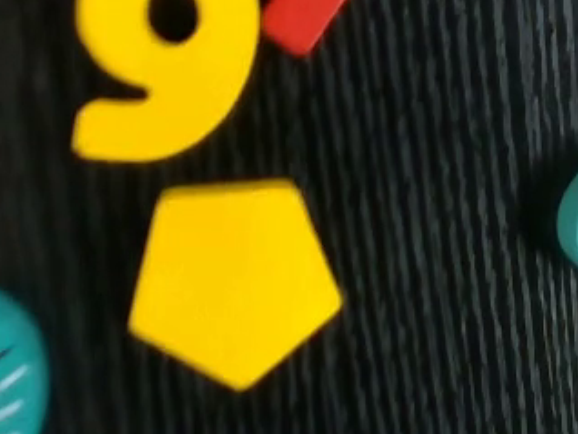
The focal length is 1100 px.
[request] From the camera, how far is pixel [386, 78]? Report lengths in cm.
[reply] Roughly 16.7 centimeters.
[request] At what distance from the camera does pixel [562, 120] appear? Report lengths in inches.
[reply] Roughly 6.7 inches.
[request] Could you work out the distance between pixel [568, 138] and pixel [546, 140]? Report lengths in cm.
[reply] Roughly 0.4 centimeters.
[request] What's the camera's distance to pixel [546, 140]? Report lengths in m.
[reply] Roughly 0.170 meters.
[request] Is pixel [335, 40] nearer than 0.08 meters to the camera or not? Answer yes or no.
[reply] No.
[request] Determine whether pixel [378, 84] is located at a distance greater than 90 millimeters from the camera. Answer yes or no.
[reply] Yes.
